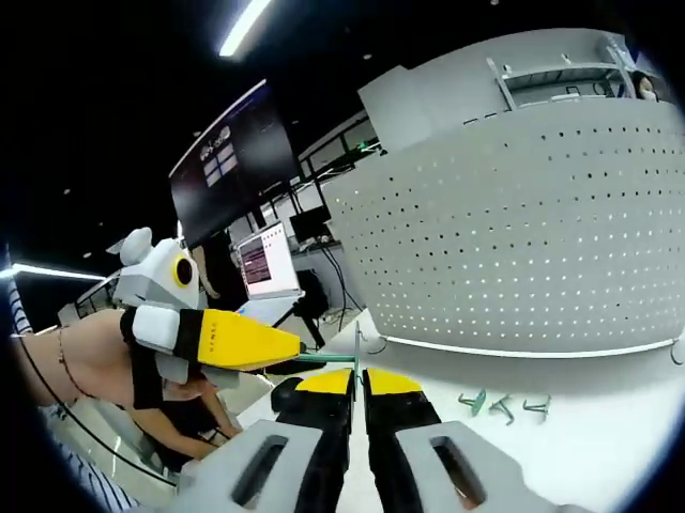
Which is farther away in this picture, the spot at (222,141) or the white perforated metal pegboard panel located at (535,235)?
The spot at (222,141).

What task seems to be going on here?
Small green hooks are being handled with grippers, probably to be hung on the pegboard.

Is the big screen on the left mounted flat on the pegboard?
No, the big screen is separate from the pegboard, further back in the room.

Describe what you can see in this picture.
A gripper with yellow tips is in front of a white pegboard, with a few green hooks on the white surface, another yellow gripper device by a person's arm on the left, and a laptop and a large screen in the background.

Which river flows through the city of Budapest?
The Danube

